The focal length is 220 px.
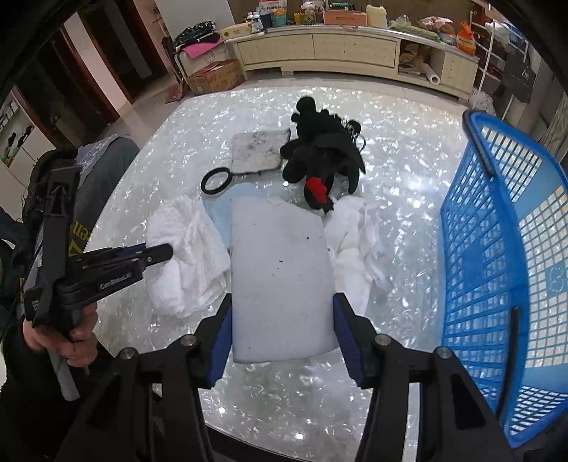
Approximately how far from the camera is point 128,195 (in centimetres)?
33.0

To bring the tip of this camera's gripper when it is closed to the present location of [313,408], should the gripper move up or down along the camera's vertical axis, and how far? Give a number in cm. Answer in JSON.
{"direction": "down", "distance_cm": 12.0}

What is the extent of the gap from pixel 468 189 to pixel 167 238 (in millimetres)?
298

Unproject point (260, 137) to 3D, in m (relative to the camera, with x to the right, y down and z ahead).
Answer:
(-0.038, -0.161, 0.306)

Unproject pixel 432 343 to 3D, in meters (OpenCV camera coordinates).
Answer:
(0.146, 0.101, 0.163)

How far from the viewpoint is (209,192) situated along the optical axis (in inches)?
10.98

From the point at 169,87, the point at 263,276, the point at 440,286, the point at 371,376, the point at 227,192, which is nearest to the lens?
the point at 371,376

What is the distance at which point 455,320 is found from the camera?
5.53 inches

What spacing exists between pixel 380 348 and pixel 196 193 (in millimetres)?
299

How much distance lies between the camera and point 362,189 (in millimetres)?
247

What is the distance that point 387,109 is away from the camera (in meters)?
0.312

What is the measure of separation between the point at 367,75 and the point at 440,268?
4.991 feet

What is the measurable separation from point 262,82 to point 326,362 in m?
1.668

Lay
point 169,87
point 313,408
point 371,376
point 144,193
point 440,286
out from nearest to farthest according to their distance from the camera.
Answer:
point 371,376, point 313,408, point 440,286, point 144,193, point 169,87

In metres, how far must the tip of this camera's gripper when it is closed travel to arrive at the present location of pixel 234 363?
0.118

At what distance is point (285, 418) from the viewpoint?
16.0 centimetres

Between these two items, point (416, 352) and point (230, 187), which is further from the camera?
point (230, 187)

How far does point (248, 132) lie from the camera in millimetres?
316

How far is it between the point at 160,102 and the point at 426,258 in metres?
2.421

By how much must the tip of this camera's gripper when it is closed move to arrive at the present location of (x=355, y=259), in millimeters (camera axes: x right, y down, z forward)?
(65, -20, 69)

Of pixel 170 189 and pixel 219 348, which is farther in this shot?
pixel 170 189

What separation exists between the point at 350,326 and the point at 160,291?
19.1cm

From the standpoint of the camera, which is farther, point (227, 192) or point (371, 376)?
point (227, 192)

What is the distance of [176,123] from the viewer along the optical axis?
0.408 meters

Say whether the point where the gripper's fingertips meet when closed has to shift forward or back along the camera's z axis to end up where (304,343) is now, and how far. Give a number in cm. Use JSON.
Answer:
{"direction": "back", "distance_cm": 2.7}

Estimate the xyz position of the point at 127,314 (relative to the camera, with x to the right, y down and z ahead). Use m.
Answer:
(-0.217, 0.100, 0.231)

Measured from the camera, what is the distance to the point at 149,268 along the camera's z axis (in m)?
0.201
